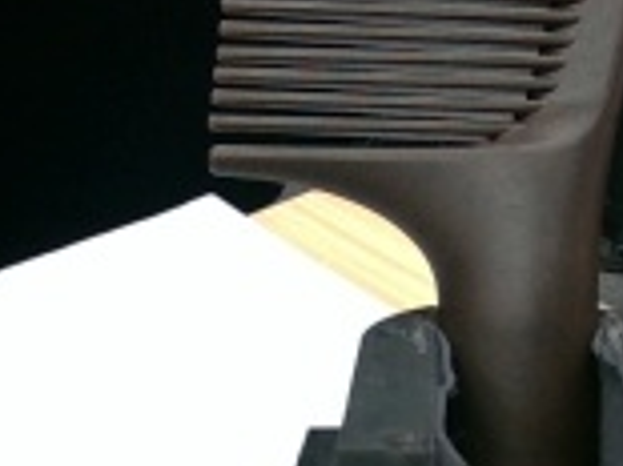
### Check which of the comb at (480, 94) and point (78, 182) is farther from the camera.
point (78, 182)

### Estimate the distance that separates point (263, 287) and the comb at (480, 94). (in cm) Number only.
32.1

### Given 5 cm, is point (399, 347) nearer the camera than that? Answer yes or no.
No

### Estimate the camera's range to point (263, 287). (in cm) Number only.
41.0

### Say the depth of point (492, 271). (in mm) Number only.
92

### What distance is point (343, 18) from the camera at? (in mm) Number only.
97

